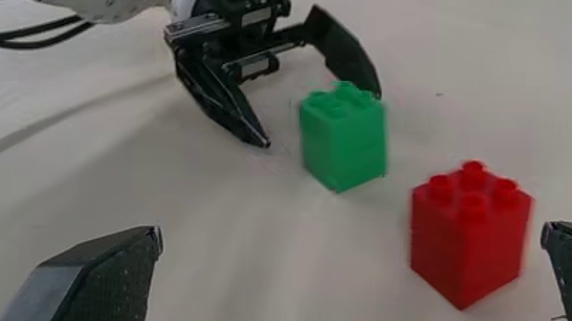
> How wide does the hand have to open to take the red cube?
3.9 cm
